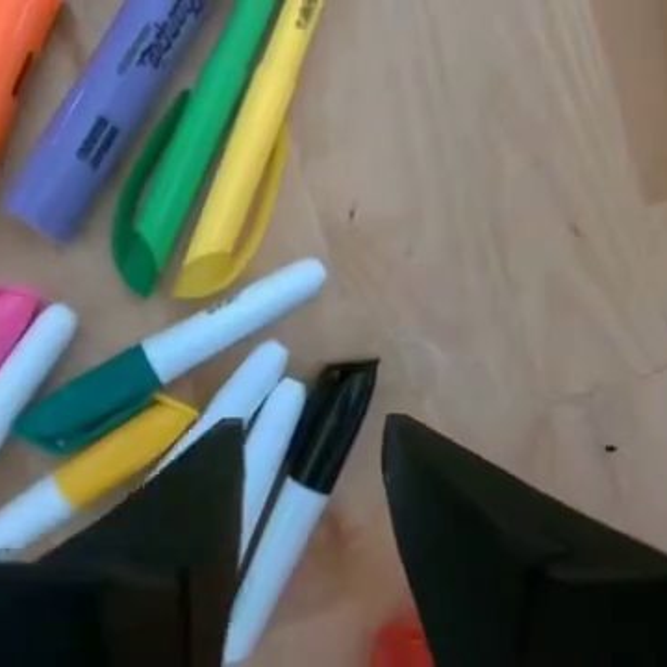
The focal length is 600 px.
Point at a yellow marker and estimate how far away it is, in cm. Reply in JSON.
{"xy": [254, 154], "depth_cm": 15.4}
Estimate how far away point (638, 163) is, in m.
0.169
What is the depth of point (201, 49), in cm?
16.0
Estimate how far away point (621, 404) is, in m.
0.171
